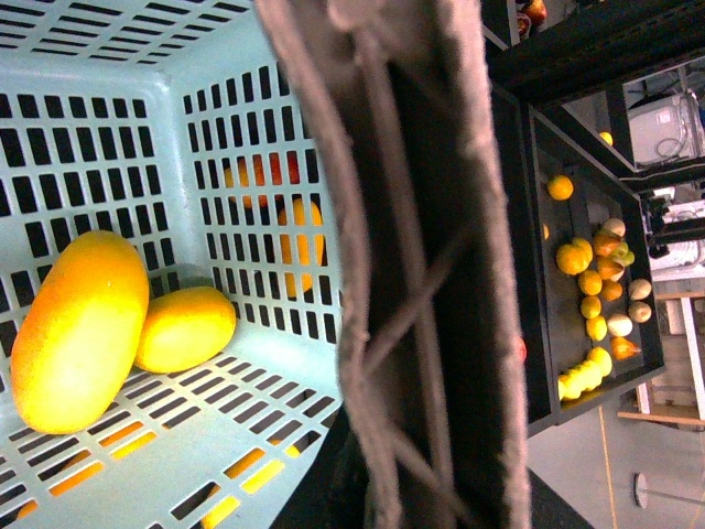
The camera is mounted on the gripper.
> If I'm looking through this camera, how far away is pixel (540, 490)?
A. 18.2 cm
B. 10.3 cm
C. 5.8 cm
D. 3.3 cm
C.
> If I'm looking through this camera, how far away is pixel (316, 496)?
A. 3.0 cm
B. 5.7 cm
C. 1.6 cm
B.
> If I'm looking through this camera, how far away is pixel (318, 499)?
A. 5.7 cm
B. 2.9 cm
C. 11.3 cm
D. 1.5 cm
A.
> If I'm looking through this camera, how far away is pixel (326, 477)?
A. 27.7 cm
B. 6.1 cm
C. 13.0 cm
B.
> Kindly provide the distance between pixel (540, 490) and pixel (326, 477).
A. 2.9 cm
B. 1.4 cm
A.
